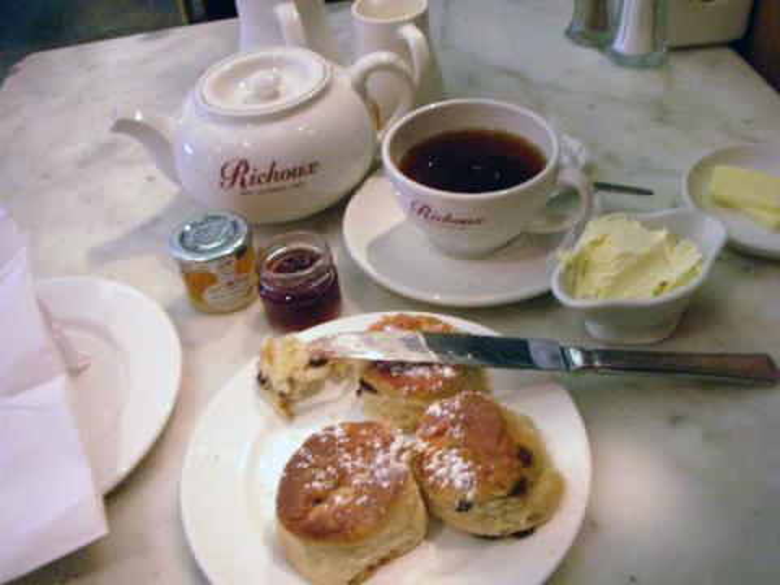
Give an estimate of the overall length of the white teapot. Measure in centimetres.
about 17.9 centimeters
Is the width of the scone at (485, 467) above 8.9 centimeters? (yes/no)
no
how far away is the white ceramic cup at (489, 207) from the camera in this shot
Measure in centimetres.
about 59.5 centimeters
